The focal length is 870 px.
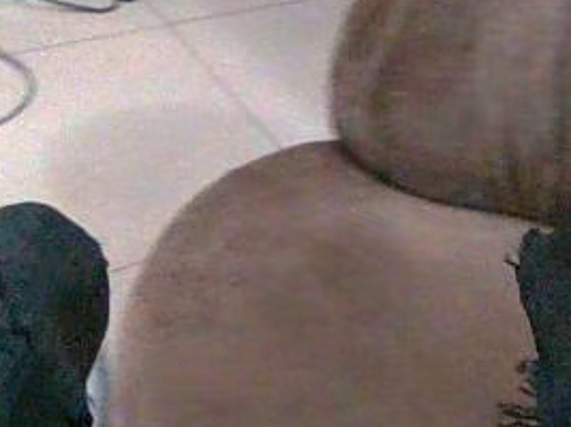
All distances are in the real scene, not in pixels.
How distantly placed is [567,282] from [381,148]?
0.71 m

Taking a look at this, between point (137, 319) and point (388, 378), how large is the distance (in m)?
0.20

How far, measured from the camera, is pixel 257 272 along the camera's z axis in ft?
2.27

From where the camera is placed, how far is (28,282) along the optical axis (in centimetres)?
8.1

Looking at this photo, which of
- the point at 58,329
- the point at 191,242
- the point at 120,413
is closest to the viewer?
the point at 58,329

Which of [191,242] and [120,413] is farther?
[191,242]

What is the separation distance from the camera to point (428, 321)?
670 millimetres

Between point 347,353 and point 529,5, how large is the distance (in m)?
0.33

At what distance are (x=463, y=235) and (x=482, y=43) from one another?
16.9cm

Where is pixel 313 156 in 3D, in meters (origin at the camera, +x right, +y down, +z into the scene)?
(0.027, -0.055, 0.847)

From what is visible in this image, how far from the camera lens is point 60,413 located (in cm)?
7.9

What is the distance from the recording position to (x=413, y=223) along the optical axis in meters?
0.78

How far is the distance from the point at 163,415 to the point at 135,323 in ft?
0.33

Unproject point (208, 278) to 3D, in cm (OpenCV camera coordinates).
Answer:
(-6.1, 5.2, 69.0)

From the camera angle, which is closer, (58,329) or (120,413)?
(58,329)

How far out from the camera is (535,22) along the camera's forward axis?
727 mm

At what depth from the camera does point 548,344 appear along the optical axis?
99 millimetres

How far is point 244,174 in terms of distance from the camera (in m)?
0.82

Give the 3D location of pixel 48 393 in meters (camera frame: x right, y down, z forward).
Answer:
(-0.021, 0.016, 0.076)

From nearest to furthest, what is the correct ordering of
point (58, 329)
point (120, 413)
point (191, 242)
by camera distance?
point (58, 329) → point (120, 413) → point (191, 242)

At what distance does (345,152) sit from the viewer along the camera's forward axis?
2.804 ft

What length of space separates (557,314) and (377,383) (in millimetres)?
533
